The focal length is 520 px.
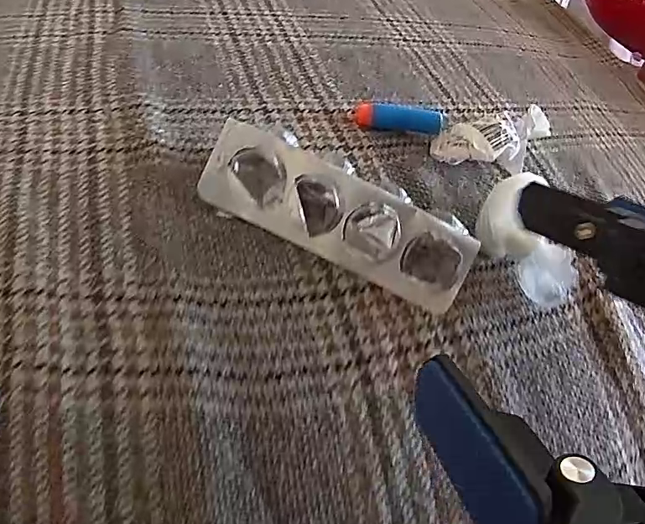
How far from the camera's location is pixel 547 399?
0.621ft

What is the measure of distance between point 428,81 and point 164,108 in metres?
0.17

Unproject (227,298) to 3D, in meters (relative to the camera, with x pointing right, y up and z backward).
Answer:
(-0.033, -0.013, -0.180)

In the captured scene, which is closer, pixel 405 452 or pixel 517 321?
pixel 405 452

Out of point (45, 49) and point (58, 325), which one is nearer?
point (58, 325)

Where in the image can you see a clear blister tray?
(339,215)

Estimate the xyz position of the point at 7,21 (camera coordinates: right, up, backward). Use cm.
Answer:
(-18.9, 15.0, -25.1)

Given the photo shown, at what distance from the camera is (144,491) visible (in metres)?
0.13

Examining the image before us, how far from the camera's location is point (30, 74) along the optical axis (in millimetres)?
226

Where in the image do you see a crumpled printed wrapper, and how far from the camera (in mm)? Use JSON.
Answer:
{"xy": [486, 139], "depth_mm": 240}

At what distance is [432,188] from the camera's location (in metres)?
0.24

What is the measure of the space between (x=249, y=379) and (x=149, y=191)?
0.09 m

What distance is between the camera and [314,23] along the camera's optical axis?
318 millimetres

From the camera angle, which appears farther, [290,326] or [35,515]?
[290,326]

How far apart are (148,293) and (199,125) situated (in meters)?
0.10

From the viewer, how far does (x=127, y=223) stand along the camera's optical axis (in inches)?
7.37

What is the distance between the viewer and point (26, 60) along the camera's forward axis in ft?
0.76

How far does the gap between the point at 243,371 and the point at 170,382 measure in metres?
0.02

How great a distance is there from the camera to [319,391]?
169 mm
